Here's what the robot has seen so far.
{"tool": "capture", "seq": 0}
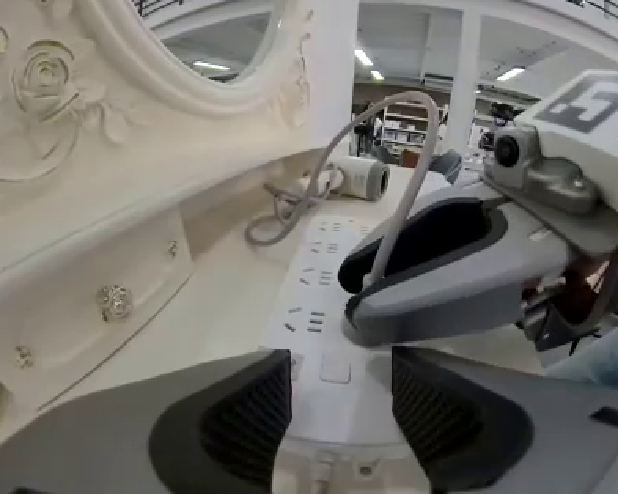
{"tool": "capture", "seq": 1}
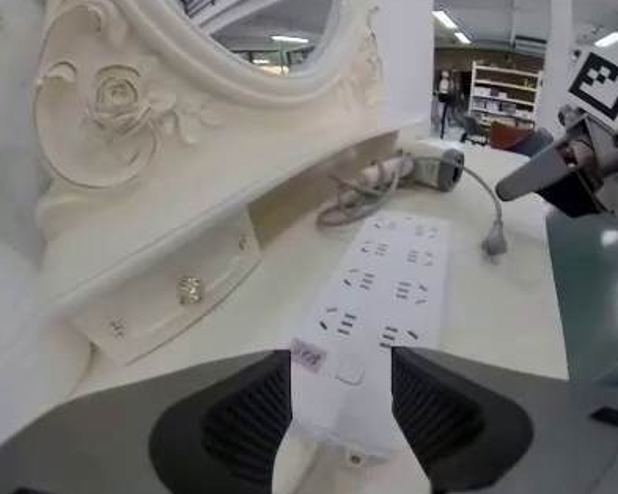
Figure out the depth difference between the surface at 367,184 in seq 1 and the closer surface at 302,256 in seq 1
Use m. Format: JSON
{"estimate_m": 0.047}
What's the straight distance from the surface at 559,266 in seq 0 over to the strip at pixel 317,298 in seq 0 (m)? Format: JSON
{"estimate_m": 0.133}
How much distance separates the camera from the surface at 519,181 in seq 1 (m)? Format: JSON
{"estimate_m": 0.185}
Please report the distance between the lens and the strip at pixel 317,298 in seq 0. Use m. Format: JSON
{"estimate_m": 0.156}
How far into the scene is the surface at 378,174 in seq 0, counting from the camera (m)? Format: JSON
{"estimate_m": 0.388}
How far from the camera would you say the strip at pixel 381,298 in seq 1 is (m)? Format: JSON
{"estimate_m": 0.168}
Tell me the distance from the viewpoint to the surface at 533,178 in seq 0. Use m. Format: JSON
{"estimate_m": 0.083}
